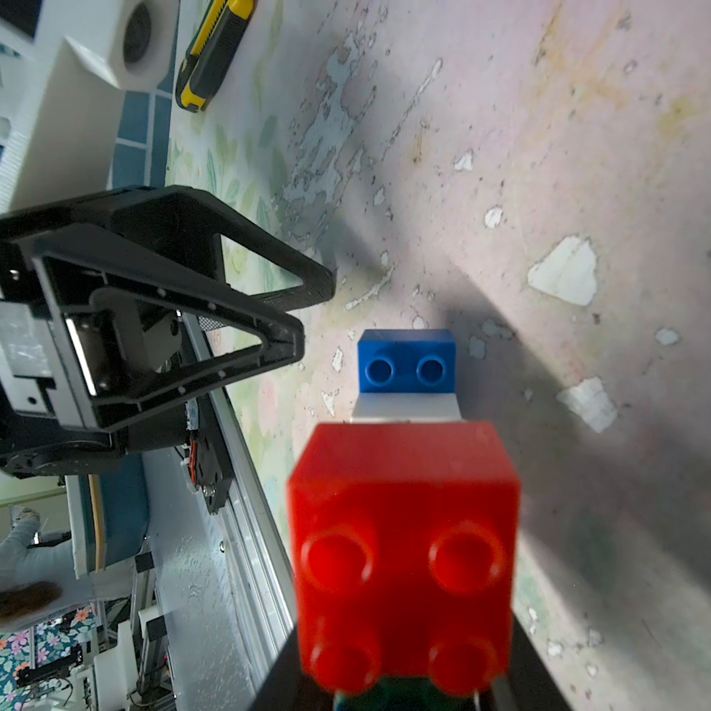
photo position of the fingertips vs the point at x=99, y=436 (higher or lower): lower
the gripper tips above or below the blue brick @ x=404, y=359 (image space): below
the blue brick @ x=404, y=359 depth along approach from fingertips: 5.1 centimetres
